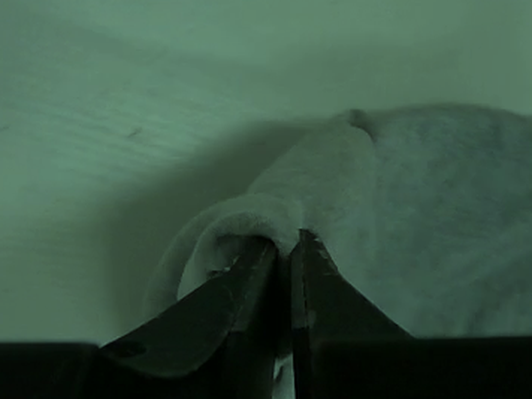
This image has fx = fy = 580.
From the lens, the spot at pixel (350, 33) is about 338mm away.
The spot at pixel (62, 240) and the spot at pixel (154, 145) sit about 60mm from each other.
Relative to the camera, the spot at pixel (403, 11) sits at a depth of 358mm.
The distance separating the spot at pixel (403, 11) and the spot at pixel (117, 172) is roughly 207mm.
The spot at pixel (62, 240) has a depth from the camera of 261mm.
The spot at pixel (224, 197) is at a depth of 299mm.
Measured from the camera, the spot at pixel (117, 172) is 272mm away.
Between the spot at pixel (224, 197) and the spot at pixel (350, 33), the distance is 126mm.
